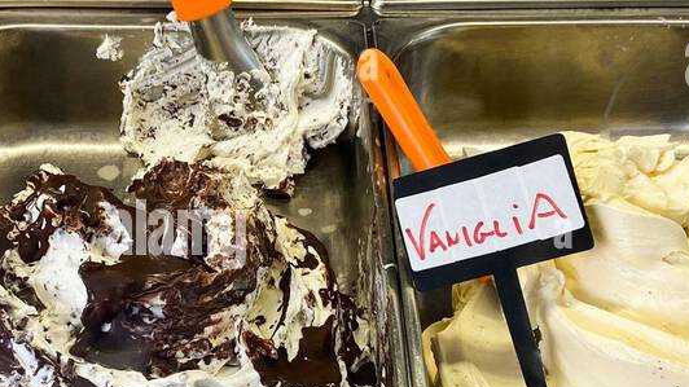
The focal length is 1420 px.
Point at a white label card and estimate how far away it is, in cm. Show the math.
Pixel: (491, 212)
Opposite edges: (400, 238), (579, 189)
Apparent size = √((579 − 400)² + (238 − 189)²) = 186 px
Physical size ≈ 6.4 cm
Depth = focal length × physical size ÷ apparent size = 1420 × 6.4 ÷ 186 = 48.9 cm
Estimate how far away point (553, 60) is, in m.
0.699
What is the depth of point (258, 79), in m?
0.681
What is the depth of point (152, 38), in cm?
67.9
